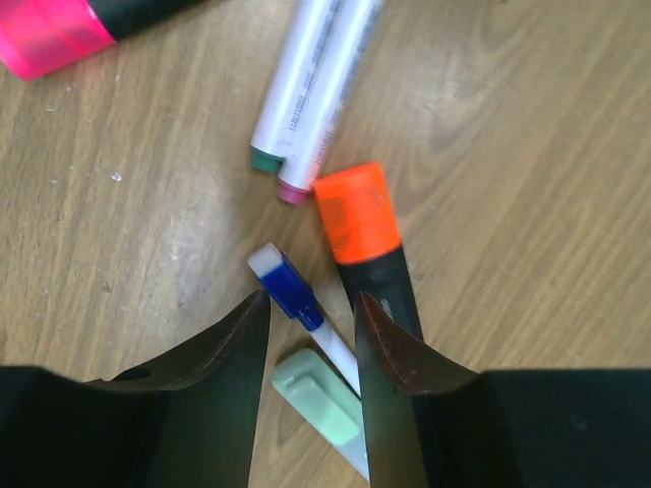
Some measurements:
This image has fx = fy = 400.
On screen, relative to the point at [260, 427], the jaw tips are higher.
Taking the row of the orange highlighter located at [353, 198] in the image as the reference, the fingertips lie below it.
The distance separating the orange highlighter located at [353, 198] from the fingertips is 1.6 inches.
